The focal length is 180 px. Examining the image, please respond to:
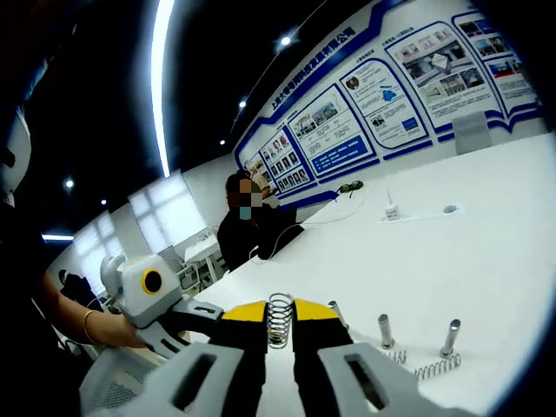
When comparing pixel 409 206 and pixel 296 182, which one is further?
pixel 296 182

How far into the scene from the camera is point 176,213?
13.466 ft

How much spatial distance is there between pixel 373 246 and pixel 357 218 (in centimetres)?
22.5

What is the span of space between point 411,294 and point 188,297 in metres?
0.305

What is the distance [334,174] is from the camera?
2.697 metres

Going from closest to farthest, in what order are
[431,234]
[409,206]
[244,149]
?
[431,234]
[409,206]
[244,149]

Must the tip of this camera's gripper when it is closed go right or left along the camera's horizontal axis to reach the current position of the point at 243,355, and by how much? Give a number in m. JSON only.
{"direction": "left", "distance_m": 0.018}

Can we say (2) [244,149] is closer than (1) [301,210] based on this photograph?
No

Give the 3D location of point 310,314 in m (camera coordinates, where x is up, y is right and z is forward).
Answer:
(-0.051, 0.015, 0.083)

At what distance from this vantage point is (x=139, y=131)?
2.167 m

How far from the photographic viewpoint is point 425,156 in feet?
4.884

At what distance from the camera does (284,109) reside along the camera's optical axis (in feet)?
8.787

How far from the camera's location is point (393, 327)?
0.170 meters

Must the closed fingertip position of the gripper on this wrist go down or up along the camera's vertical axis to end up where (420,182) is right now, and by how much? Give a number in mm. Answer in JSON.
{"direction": "up", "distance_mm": 192}

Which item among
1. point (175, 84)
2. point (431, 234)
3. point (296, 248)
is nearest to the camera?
point (431, 234)

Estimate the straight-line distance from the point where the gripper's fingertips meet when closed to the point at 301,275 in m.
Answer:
0.328

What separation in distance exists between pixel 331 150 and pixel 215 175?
3.383 metres

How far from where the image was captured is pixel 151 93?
1.243 m

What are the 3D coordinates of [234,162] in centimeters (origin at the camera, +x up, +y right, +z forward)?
(149.2, -135.9, 499.5)

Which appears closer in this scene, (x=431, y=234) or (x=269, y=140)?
(x=431, y=234)

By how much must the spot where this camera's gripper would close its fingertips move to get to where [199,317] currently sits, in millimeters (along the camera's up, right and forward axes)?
(-50, -93, 36)

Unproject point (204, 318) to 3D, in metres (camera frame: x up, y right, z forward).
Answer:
(-0.111, -0.082, 0.161)

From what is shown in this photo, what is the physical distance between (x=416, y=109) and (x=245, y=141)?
3.643m

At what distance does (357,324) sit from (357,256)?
195 mm

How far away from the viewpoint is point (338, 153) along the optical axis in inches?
95.57

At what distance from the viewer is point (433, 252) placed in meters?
0.240

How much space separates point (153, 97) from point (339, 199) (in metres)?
2.128
